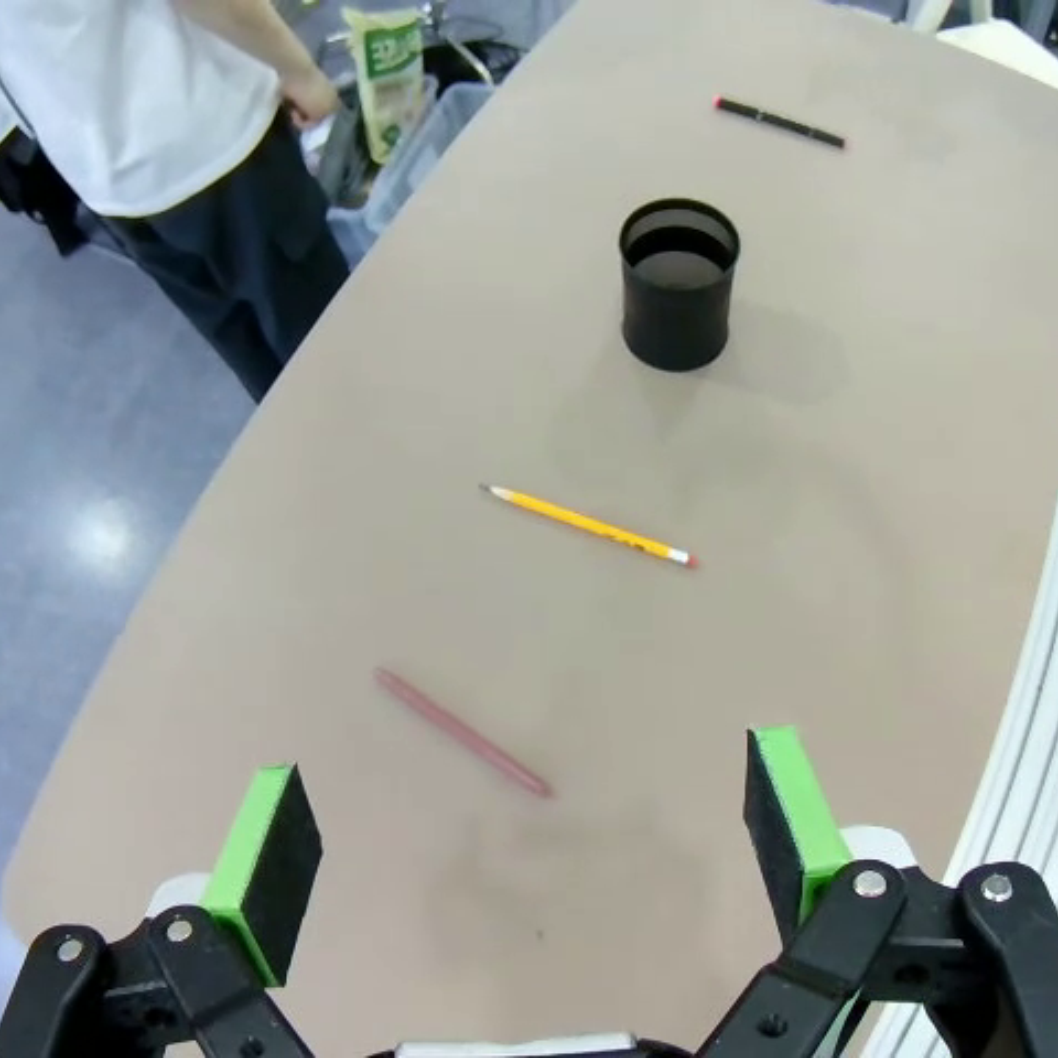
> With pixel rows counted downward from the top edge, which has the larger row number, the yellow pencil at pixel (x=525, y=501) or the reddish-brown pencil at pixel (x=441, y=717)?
the reddish-brown pencil
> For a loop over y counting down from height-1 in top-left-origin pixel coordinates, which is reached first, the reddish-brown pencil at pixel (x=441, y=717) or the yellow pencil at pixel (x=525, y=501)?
the reddish-brown pencil
